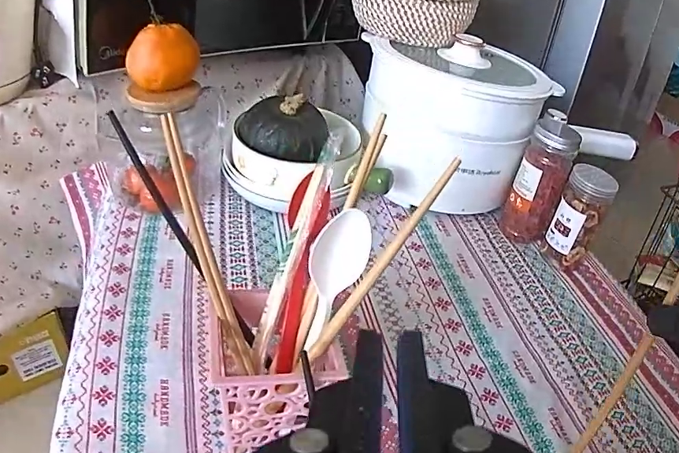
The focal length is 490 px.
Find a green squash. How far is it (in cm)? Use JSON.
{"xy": [280, 126], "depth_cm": 49.3}
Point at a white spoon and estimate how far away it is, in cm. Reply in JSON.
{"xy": [341, 247], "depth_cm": 28.2}
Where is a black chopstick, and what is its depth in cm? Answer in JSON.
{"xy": [144, 176], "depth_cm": 25.2}
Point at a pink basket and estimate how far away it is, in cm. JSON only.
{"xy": [262, 407], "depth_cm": 26.0}
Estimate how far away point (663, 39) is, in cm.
103.5
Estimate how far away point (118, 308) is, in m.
0.36
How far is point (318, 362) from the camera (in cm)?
29.0
